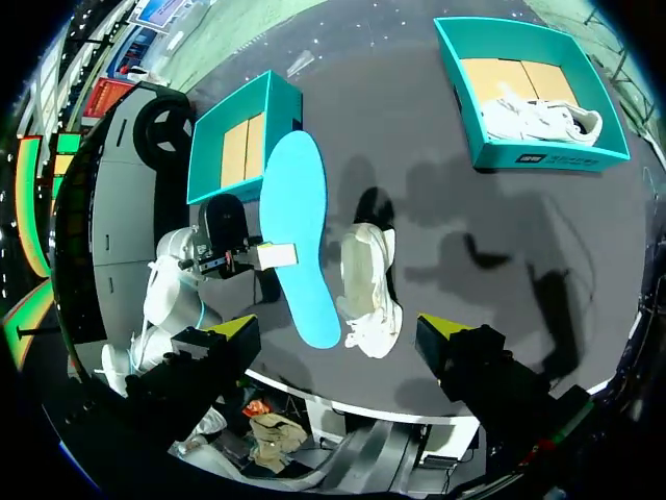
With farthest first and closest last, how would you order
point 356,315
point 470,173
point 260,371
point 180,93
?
point 180,93 → point 260,371 → point 470,173 → point 356,315

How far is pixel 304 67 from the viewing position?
528 millimetres

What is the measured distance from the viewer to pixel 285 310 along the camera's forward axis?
0.584 metres

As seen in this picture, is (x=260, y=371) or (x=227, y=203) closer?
(x=227, y=203)

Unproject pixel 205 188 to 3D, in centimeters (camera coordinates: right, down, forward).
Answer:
(-44.5, -17.4, 63.4)

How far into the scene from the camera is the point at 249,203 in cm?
63.0

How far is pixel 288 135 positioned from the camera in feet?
0.724

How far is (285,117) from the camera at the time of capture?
0.471m

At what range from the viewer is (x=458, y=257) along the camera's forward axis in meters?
0.388

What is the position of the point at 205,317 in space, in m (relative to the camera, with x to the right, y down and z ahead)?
(-0.251, 0.147, 0.347)

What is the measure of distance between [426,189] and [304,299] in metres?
0.319

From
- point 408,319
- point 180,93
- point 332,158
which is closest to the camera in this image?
point 408,319

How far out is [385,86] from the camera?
16.82 inches

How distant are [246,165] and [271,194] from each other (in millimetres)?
487

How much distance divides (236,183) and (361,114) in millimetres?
332

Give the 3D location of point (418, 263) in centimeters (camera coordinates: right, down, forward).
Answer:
(16.3, 4.7, 42.5)

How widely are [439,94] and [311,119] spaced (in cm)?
33.0

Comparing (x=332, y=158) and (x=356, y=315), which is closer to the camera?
(x=356, y=315)

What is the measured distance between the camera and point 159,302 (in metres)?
0.278

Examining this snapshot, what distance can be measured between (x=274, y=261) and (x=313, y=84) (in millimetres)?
547

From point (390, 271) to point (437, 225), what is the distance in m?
0.136

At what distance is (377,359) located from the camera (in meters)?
0.472

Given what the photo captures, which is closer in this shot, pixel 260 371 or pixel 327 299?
pixel 327 299
